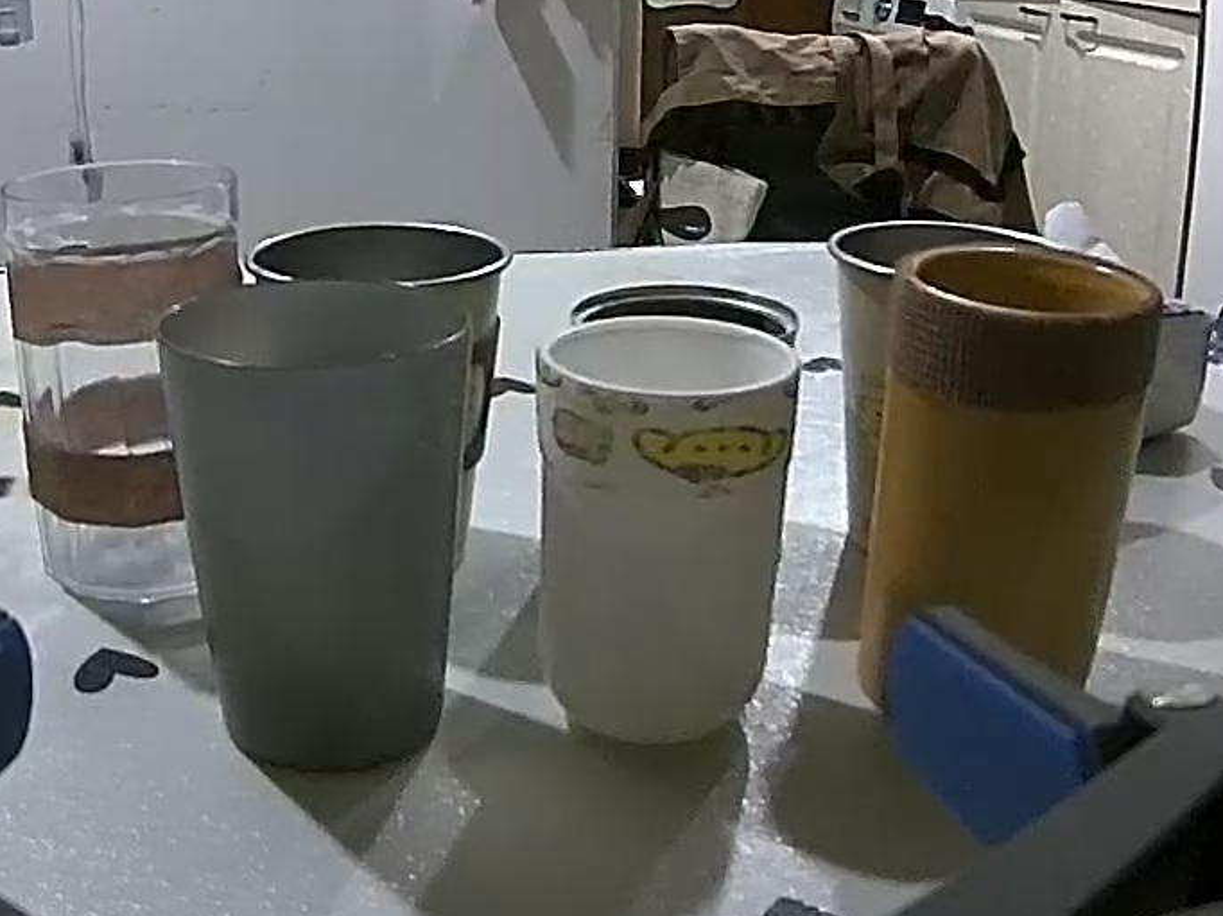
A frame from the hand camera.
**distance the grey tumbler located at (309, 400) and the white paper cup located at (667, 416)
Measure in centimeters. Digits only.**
8.0

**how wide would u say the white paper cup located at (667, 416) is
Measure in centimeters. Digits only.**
5.8

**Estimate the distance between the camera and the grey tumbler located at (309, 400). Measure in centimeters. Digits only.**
29.5

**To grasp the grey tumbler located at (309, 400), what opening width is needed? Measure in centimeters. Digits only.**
6.5

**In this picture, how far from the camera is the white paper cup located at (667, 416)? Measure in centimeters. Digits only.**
29.7

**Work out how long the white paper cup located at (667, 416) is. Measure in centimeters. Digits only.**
11.0

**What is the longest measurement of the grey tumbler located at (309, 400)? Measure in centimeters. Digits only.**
12.6

